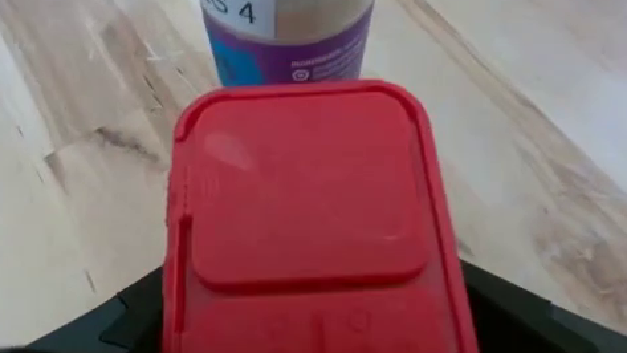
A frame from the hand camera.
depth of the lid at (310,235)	0.071 metres.
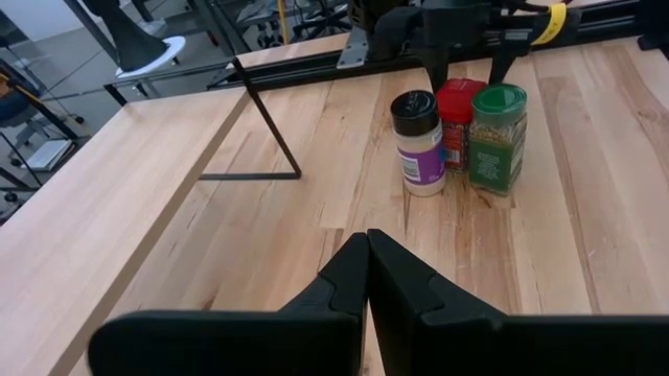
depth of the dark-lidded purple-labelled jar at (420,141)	0.329 metres.
